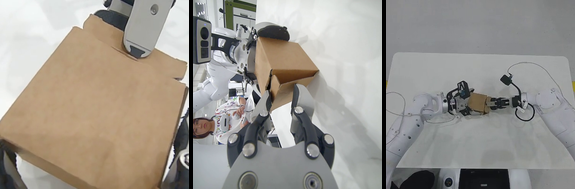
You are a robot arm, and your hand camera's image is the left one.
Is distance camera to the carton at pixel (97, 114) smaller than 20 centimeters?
yes
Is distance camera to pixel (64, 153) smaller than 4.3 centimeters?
no
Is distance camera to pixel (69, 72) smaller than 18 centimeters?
yes
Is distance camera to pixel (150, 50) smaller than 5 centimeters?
no
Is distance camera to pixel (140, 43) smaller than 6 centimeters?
no
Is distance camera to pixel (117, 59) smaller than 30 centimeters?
yes
